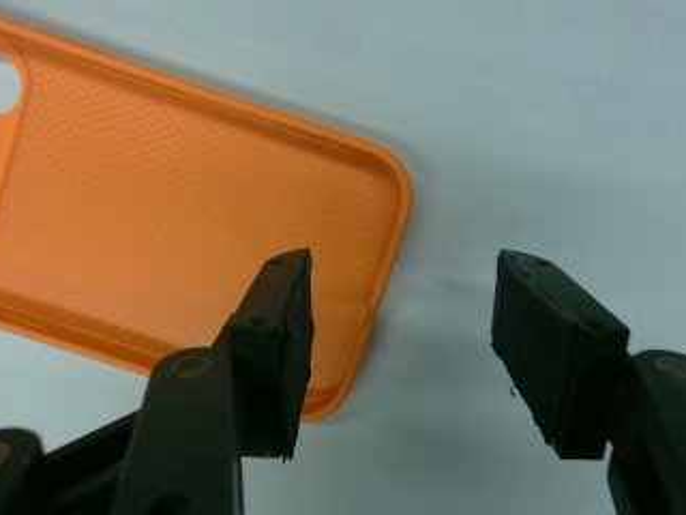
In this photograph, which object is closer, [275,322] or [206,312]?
[275,322]

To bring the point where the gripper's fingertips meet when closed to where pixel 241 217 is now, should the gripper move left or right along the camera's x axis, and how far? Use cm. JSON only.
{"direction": "left", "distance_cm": 4.2}

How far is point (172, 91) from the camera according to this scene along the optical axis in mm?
125

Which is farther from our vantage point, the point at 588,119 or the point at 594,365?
the point at 588,119

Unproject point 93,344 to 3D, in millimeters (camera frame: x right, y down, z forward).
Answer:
(-69, 24, 131)

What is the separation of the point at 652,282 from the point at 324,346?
92 millimetres

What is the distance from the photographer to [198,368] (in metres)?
0.068

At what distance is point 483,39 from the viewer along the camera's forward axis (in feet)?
0.403

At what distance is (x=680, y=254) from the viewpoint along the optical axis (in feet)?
0.405

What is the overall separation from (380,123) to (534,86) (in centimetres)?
4.3

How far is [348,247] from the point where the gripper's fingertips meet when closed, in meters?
0.023

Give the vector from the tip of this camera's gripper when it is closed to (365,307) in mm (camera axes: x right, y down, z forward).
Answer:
(-8, 5, 16)

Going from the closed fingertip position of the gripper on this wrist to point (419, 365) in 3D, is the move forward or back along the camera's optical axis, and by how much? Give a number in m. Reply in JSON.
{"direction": "forward", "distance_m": 0.018}

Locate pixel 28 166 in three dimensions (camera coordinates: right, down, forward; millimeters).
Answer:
(-86, -25, 130)

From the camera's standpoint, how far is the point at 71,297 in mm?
133

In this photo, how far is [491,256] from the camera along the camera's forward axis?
0.415 ft

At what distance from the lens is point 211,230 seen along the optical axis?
12.9 cm

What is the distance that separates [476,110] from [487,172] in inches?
0.67

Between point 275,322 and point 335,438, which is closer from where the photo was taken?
point 275,322

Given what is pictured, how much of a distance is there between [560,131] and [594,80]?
1.6 cm

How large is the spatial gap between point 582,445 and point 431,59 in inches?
3.90

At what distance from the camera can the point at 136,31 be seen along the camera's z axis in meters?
0.128

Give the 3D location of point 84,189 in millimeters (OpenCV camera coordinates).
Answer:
(-71, -19, 130)

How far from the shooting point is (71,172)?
0.130m
